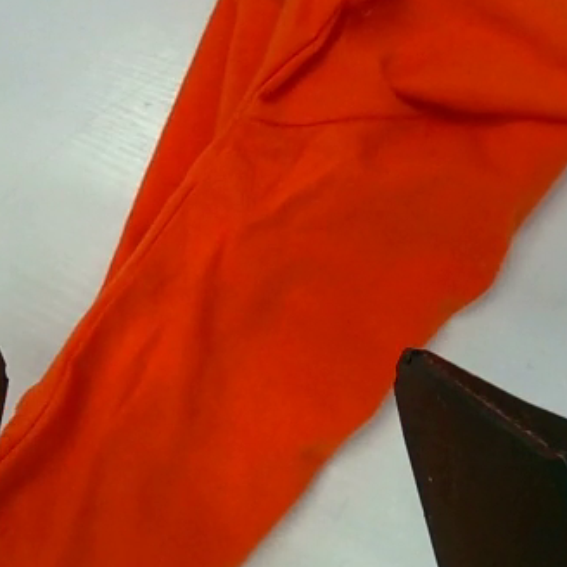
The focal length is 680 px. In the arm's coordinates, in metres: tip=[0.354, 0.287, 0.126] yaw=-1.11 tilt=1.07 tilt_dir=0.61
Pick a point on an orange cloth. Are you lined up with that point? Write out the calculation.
Orange cloth: at (431, 21)
Spot straight below the gripper: (278, 380)
Offset right in the image: about 0.063 m
Offset up in the image: about 0.132 m
Image right, in the arm's axes = (cos(yaw), sin(yaw)) = (cos(-1.11), sin(-1.11)) = (0.445, -0.896)
Image up, in the arm's axes = (-sin(yaw), cos(yaw)) = (0.896, 0.445)
Move = offset right * image right + offset up * image up = 0.063 * (0.445, -0.896) + 0.132 * (0.896, 0.445) = (0.146, 0.002) m
Target = tip + move = (0.354, 0.287) + (0.146, 0.002) = (0.500, 0.289) m
Distance to move = sqrt(0.146^2 + 0.002^2) = 0.146 m
Lined up (within 0.02 m)? 0.146 >= 0.02, so no
